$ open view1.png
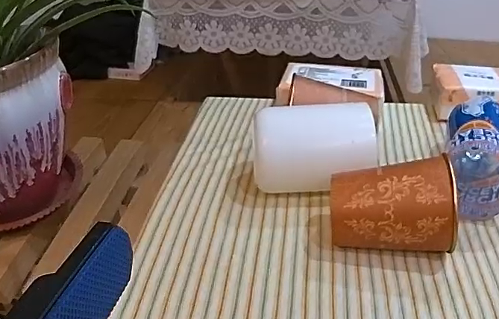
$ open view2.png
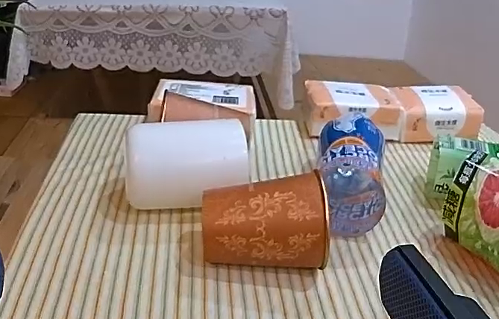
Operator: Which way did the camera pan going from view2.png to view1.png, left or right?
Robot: left
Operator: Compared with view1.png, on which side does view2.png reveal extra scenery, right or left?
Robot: right
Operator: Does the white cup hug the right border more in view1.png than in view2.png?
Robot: yes
